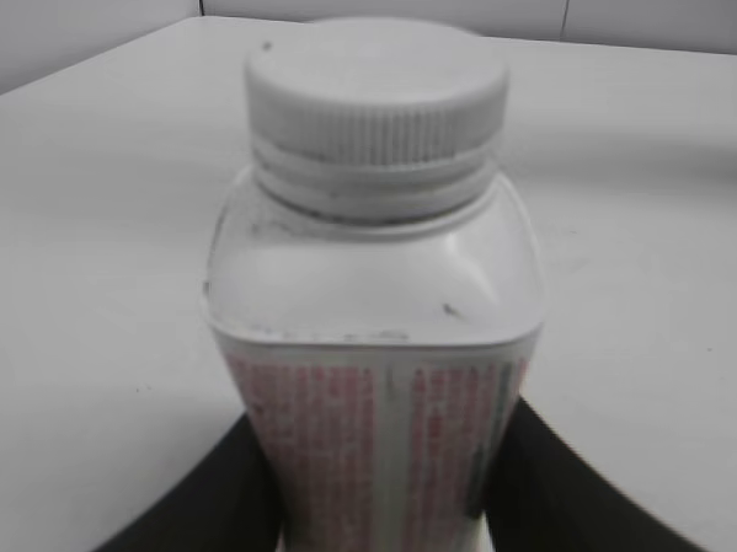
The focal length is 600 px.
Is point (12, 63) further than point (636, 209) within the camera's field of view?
Yes

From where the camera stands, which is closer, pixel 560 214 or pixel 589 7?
pixel 560 214

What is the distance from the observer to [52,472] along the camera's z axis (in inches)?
7.21

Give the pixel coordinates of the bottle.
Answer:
[377, 406]

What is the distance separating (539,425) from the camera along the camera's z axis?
10.3 centimetres

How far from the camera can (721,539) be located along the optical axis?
160 mm

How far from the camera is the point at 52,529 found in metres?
0.168

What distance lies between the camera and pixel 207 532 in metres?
0.076

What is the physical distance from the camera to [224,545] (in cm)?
7.7

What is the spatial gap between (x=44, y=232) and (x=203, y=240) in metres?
0.081

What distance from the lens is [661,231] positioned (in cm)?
29.5

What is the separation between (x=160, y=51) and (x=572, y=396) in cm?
54.5

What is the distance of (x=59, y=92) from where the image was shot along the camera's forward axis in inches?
19.30

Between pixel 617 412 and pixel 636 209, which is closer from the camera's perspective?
pixel 617 412

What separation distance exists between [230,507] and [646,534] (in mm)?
52

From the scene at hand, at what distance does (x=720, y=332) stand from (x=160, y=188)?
28.3 cm

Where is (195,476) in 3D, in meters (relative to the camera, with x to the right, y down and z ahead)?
(-0.025, 0.029, 0.090)

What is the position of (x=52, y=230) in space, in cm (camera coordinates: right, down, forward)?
(-15.7, -2.3, 30.5)
